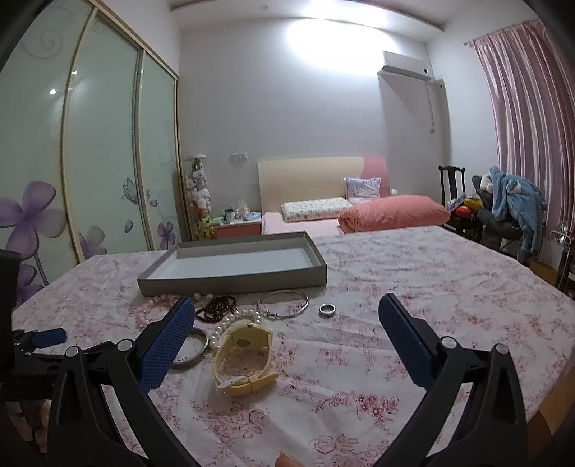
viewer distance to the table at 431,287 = 28.4 cm
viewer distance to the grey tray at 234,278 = 32.3 cm
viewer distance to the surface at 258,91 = 207.7 cm
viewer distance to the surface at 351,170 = 230.4 cm
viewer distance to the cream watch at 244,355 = 20.6 cm
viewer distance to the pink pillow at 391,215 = 123.1 cm
